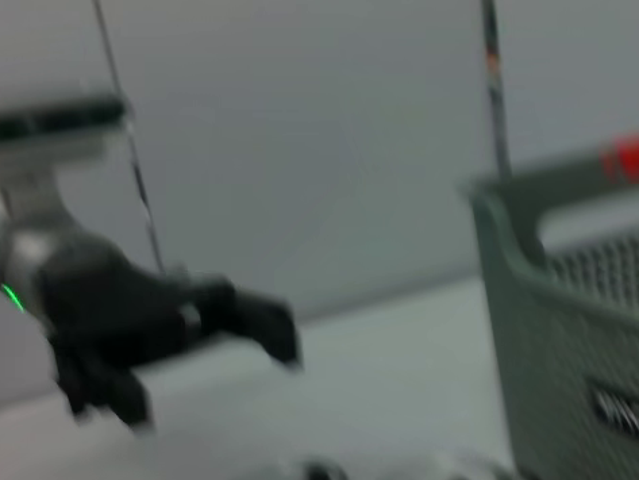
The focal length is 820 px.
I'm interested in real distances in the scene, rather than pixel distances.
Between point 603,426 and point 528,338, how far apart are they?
0.07m

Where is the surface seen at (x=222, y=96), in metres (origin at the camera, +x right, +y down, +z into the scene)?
(-0.100, -0.147, 0.849)

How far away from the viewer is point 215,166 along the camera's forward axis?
0.86 meters

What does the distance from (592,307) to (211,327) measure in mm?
201

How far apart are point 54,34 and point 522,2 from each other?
1.544 feet

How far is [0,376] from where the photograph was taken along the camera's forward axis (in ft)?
2.80

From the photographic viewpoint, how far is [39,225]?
476 mm

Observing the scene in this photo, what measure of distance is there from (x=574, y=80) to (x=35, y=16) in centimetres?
54.8

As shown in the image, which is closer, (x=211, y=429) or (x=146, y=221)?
(x=211, y=429)

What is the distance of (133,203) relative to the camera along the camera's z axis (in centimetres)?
85.2

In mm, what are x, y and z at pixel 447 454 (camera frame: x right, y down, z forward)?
(89, 149, 562)

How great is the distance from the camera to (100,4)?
80.8 cm

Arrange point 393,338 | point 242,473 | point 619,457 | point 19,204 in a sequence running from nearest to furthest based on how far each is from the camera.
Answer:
point 619,457 → point 19,204 → point 242,473 → point 393,338

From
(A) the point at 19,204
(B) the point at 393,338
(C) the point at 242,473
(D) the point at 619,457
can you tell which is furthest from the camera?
(B) the point at 393,338

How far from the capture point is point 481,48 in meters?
0.90

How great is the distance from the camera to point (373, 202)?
35.87 inches

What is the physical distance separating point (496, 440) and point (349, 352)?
0.766 ft

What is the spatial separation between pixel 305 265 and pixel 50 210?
0.45 meters

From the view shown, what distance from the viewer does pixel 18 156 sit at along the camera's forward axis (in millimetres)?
439

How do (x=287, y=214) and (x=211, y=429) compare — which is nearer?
(x=211, y=429)

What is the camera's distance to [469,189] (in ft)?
1.57

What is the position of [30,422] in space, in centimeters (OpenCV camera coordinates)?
(-26.7, 16.9, 77.0)

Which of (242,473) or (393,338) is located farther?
(393,338)
